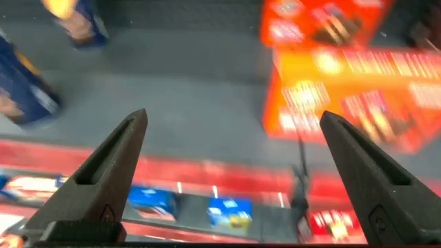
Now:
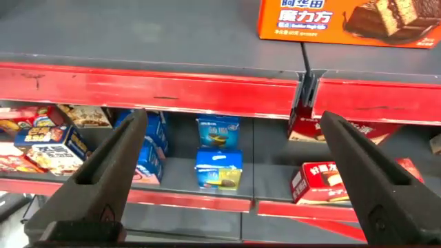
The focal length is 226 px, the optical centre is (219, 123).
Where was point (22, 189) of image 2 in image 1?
hidden
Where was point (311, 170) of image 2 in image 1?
[316, 219]
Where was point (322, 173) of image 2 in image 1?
[326, 223]
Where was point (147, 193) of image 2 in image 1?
[160, 229]
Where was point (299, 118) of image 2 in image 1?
hidden
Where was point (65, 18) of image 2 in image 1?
[111, 106]
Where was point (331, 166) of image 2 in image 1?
[334, 215]
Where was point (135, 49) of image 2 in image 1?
[167, 142]
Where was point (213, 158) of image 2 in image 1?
[224, 203]
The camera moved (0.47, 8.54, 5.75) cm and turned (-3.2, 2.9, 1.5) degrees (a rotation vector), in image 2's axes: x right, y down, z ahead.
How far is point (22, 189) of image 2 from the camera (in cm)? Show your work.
In image 1: hidden, so can't triangulate
Depth by eye ≈ 62.7 cm
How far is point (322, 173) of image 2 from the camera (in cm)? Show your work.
In image 1: (326, 223)
Lens distortion: small
Corrected for the turn = (326, 223) rotated by (3.2, -2.9, -1.5) degrees = (312, 204)
Disparity in y = 204 - 173 = 31 px
Pixels from centre = 204 - 123 = 81 px
Depth = (focal length × move down - pixels from centre × move ahead) / disparity = (226 × 8.54 - 81 × 5.75) / 31 = (1930.04 - 465.75) / 31 = 1464.29 / 31 = 47.2 cm
